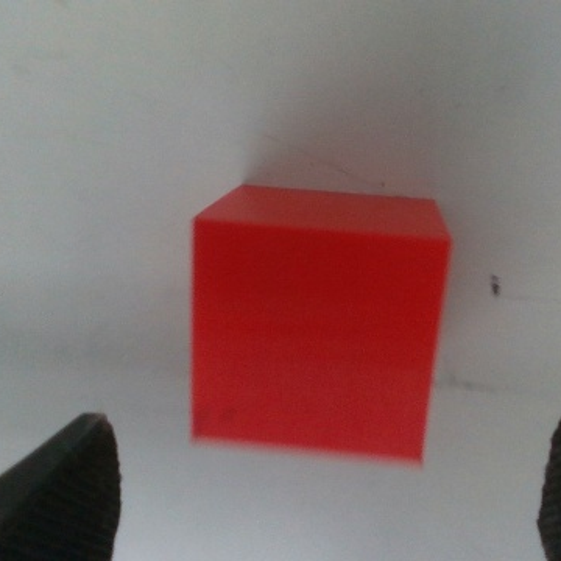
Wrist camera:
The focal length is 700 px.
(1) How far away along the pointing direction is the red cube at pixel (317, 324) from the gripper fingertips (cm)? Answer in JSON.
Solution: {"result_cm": 2.5}
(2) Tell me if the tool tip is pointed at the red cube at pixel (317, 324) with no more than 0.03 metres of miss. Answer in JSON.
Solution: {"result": true}
